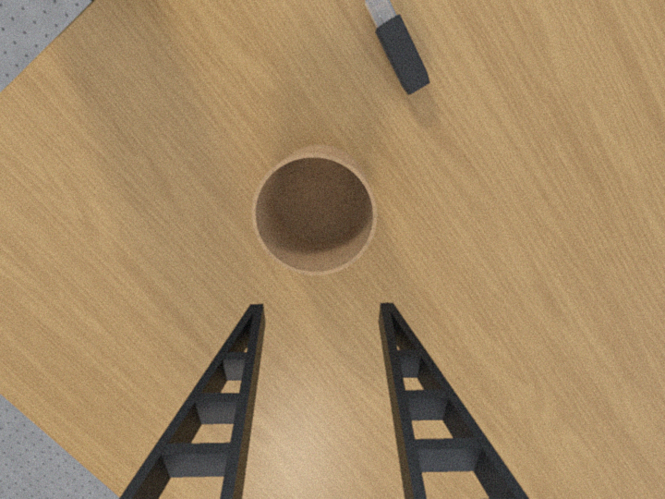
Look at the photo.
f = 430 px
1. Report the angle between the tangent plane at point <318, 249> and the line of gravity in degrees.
1
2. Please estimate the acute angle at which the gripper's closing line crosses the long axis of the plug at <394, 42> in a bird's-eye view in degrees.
60
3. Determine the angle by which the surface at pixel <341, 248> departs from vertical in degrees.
1
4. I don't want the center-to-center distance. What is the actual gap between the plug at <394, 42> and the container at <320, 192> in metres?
0.048
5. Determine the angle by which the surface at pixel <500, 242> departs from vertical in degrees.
90
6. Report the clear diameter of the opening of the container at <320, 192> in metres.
0.061
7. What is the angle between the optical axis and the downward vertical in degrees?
19
